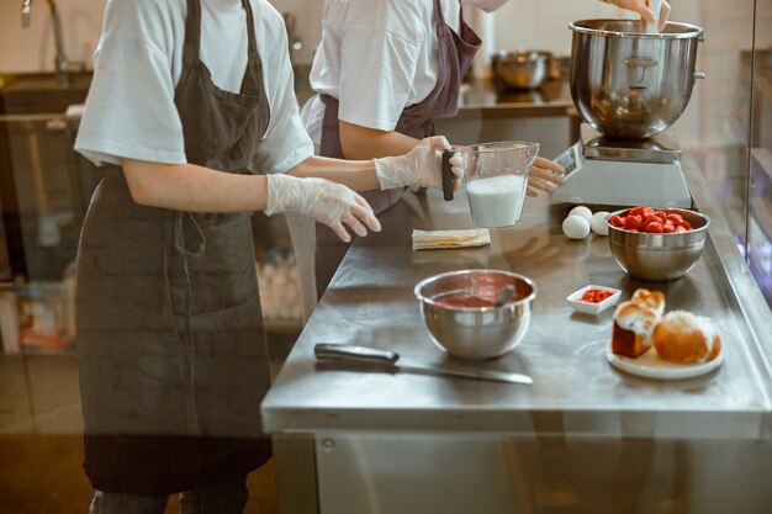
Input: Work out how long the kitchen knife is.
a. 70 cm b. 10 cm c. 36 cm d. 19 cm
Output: c. 36 cm
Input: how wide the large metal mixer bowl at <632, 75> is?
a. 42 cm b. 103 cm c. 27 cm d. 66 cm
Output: c. 27 cm
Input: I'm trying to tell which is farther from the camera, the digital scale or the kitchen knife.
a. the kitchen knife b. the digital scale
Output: b. the digital scale
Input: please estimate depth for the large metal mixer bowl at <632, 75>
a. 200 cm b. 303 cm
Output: b. 303 cm
